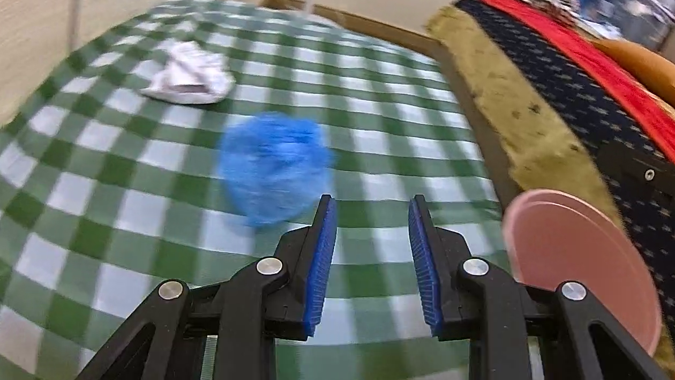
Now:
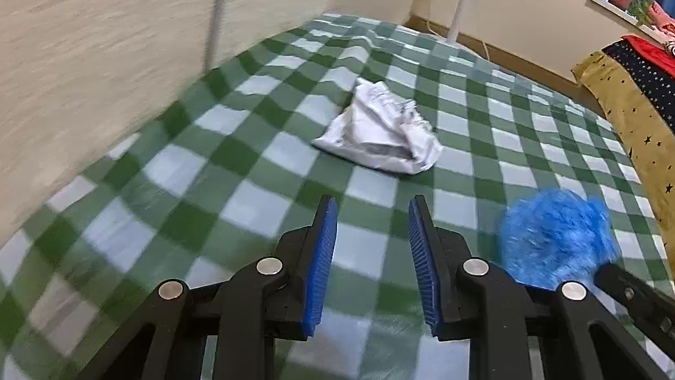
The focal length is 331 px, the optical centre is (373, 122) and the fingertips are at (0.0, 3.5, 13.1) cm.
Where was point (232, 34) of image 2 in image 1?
[88, 25]
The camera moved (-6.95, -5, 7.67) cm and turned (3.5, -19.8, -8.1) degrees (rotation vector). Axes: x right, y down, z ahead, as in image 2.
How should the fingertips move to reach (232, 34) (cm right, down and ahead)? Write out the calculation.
Match in image 1: (88, 25)
Lens distortion: too large to triangulate
Estimated depth ≈ 28.5 cm
Right of the camera ≈ -13.3 cm
Down from the camera ≈ -8.3 cm
Offset = (right, down, depth) - fingertips = (-13.3, -8.3, 28.5) - (0.0, 3.5, 13.1) = (-13.3, -11.8, 15.4) cm
Would closing now pinch that exact spot? no
